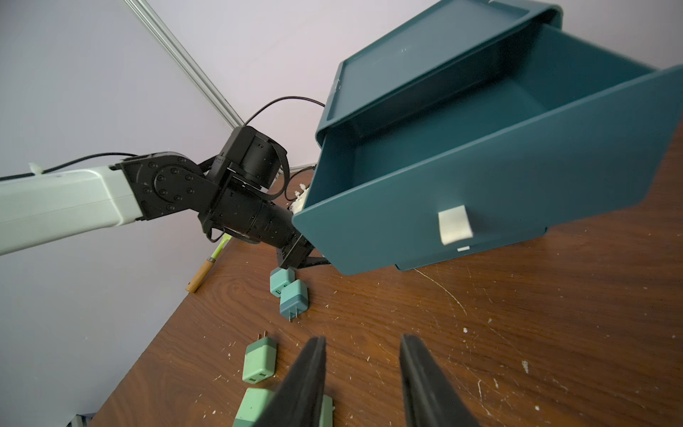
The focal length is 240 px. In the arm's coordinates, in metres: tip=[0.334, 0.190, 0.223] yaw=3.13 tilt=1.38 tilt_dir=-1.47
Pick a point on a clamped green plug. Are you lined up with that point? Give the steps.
Clamped green plug: pixel (261, 350)
Spot straight below the gripper: (351, 350)
Gap right in the image ≈ -0.240 m
Gap up in the image ≈ 0.110 m
Image right, in the arm's axes = (cos(yaw), sin(yaw)) = (cos(3.13), sin(3.13)) = (-1.000, 0.012)
Image up, in the arm's axes = (-sin(yaw), cos(yaw)) = (-0.012, -1.000)
Move = gap right × image right + gap up × image up = -0.240 × (-1.000, 0.012) + 0.110 × (-0.012, -1.000) = (0.239, -0.113) m
Target = tip + move = (0.334, 0.190) + (0.239, -0.113) = (0.573, 0.077) m
Distance to move = √(0.239² + (-0.113)²) = 0.264 m
Lined up (within 0.02 m)? 0.264 ≥ 0.02, so no
